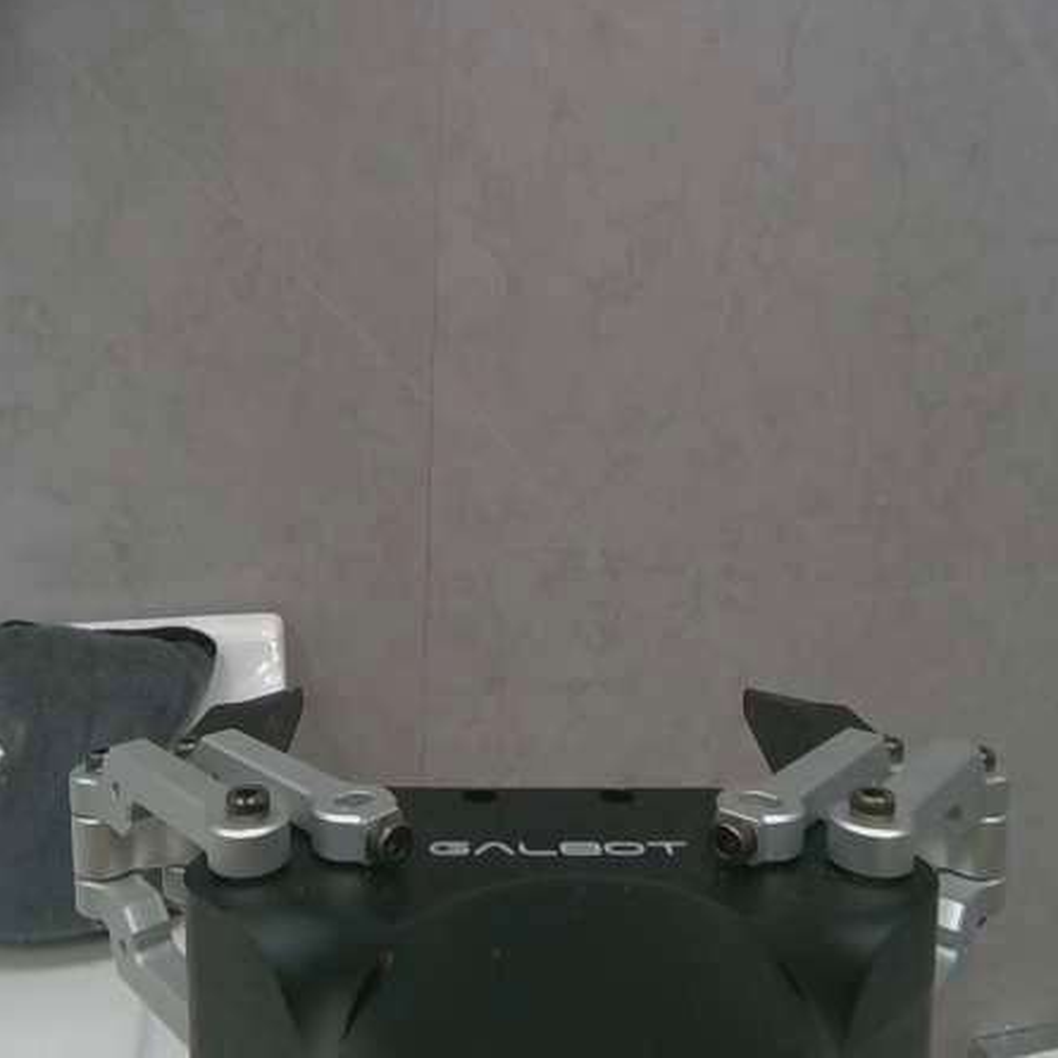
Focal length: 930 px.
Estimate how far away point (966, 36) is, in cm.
49.0
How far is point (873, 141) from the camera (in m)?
0.50
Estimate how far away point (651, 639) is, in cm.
56.2
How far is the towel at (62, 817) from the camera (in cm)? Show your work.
Physical size ≈ 13.7 cm
Endpoints: (41, 944), (95, 629)
Size in the image = √((95 - 41)² + (944 - 629)²) = 320 px
Distance = focal length · physical size / size in the image = 930 · 13.7 / 320 = 39.8 cm
